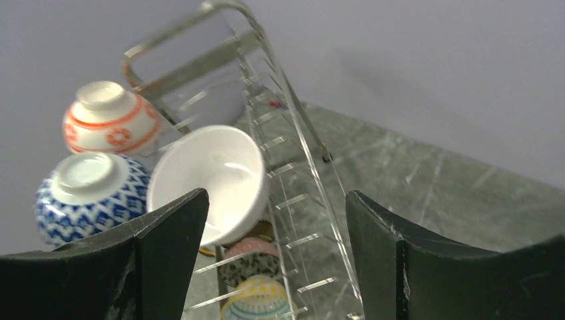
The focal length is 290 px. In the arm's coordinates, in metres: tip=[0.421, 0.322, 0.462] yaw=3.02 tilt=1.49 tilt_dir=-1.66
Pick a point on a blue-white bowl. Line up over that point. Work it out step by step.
Blue-white bowl: pixel (90, 193)
Where the gripper would land: (382, 309)
Gap right in the picture: about -0.204 m
Gap up in the picture: about 0.055 m
Picture right, in the arm's axes = (cos(yaw), sin(yaw)) = (cos(3.02), sin(3.02)) = (-0.993, 0.121)
Picture up, in the arm's axes = (-sin(yaw), cos(yaw)) = (-0.121, -0.993)
Move = gap right * picture right + gap up * picture up = -0.204 * (-0.993, 0.121) + 0.055 * (-0.121, -0.993) = (0.196, -0.079) m
New position = tip + move = (0.421, 0.322) + (0.196, -0.079) = (0.617, 0.243) m
Length of the move = sqrt(0.196^2 + (-0.079)^2) = 0.211 m
Lined up already (within 0.02 m)? 0.211 >= 0.02, so no
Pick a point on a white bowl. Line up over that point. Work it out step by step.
White bowl: pixel (212, 161)
Where the gripper would land: (382, 309)
Gap right in the picture: about -0.102 m
Gap up in the picture: about 0.090 m
Picture right, in the arm's axes = (cos(yaw), sin(yaw)) = (cos(3.02), sin(3.02)) = (-0.993, 0.121)
Picture up, in the arm's axes = (-sin(yaw), cos(yaw)) = (-0.121, -0.993)
Move = gap right * picture right + gap up * picture up = -0.102 * (-0.993, 0.121) + 0.090 * (-0.121, -0.993) = (0.090, -0.102) m
New position = tip + move = (0.421, 0.322) + (0.090, -0.102) = (0.511, 0.220) m
Length of the move = sqrt(0.090^2 + (-0.102)^2) = 0.136 m
Lined up already (within 0.02 m)? 0.136 >= 0.02, so no
